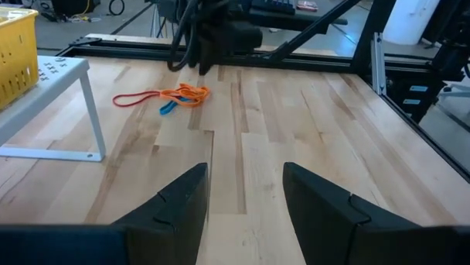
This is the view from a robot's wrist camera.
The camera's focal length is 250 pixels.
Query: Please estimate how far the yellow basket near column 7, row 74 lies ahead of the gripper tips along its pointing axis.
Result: Around 8.4 cm to go.
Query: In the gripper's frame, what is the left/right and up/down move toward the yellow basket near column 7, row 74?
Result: Move the gripper 16.8 cm left and 3.0 cm up.
